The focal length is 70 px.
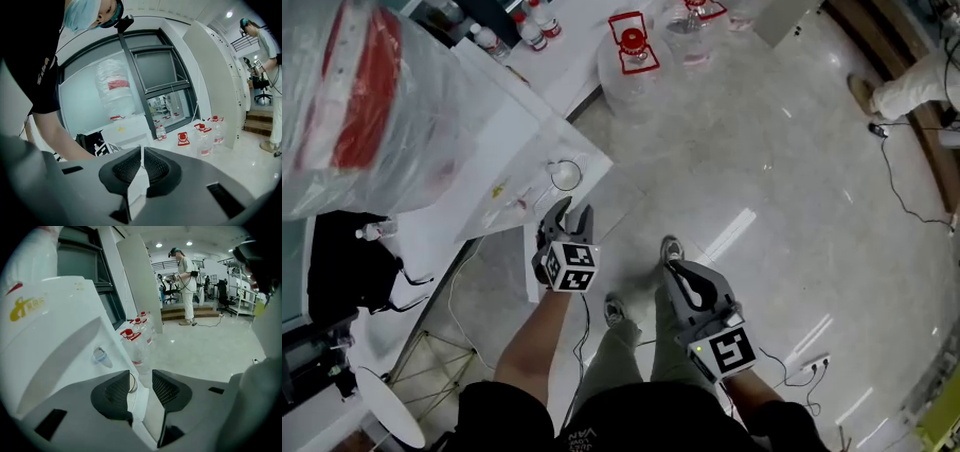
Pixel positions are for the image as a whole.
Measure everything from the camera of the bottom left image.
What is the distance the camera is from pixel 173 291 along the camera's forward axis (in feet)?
6.999

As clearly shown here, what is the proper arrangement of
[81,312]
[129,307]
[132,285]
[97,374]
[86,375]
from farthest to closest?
[129,307], [132,285], [97,374], [86,375], [81,312]

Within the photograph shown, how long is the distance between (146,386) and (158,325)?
105.4 cm

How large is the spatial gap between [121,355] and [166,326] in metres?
1.518

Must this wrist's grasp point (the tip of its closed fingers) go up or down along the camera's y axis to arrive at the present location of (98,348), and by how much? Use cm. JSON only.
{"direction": "up", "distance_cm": 2.7}

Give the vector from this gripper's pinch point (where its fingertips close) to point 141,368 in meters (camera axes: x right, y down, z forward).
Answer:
(0.000, 0.284, 0.594)

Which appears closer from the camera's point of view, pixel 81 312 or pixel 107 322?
pixel 81 312

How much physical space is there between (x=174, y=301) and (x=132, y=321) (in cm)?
248.6

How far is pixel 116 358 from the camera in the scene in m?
0.240

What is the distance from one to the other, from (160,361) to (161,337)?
53.2cm

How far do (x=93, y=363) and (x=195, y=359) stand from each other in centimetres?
98.5

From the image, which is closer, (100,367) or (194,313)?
(100,367)

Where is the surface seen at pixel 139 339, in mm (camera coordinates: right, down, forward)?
(-5, 6, 580)

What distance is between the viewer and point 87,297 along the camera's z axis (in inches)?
4.35

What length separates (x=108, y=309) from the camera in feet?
4.184

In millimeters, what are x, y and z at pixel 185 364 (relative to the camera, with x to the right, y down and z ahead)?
(537, 305, 682)

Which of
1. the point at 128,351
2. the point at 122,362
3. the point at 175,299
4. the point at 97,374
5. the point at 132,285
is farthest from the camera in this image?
the point at 175,299

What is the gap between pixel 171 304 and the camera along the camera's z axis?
224.2 centimetres

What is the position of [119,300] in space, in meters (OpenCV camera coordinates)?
(-0.394, -0.715, 1.131)

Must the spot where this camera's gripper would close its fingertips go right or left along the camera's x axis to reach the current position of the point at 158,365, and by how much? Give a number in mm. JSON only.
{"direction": "right", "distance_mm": 210}

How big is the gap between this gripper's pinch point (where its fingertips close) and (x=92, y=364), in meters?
0.141

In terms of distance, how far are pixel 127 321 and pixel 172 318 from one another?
1.266 m

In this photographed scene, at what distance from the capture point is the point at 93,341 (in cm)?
14.6

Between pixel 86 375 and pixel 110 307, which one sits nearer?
pixel 86 375

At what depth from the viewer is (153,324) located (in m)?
1.278

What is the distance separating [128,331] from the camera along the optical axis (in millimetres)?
606

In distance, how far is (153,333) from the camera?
1180 millimetres
